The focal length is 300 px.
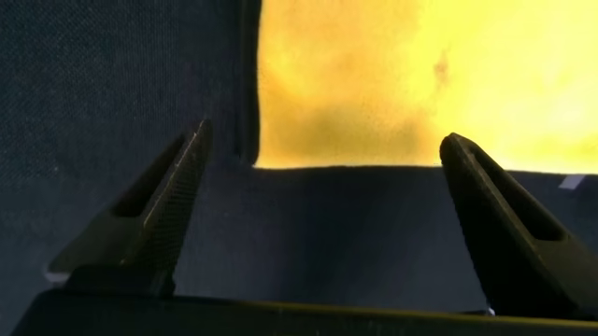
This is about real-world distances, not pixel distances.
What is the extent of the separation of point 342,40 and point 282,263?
180 millimetres

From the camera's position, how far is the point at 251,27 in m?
0.164

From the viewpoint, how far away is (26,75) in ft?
0.537

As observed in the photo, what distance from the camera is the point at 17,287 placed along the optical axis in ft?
0.717

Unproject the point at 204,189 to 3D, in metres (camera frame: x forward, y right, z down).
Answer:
(0.213, -0.063, 0.016)

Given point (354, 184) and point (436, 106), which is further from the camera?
point (354, 184)

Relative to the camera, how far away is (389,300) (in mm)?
304

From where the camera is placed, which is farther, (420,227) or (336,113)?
(420,227)

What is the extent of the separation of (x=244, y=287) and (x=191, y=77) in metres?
0.177

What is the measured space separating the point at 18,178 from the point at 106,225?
0.539ft

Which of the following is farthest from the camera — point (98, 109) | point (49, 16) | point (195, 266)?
point (195, 266)

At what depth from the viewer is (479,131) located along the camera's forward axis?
213 mm

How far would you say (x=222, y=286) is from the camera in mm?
255

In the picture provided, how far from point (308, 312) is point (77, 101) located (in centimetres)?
18.7

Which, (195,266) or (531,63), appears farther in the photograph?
(195,266)

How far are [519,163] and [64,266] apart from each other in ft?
0.912

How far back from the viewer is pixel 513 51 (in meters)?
0.192

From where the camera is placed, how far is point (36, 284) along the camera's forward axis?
220 millimetres

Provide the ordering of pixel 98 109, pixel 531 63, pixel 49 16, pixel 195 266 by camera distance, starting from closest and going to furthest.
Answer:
pixel 49 16 < pixel 98 109 < pixel 531 63 < pixel 195 266

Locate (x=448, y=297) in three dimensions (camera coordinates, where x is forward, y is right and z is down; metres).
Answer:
(0.320, 0.165, 0.140)

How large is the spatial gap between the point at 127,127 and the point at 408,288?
28.8 cm

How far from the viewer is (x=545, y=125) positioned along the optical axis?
8.68 inches

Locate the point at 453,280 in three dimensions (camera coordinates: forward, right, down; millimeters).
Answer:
(308, 165, 117)
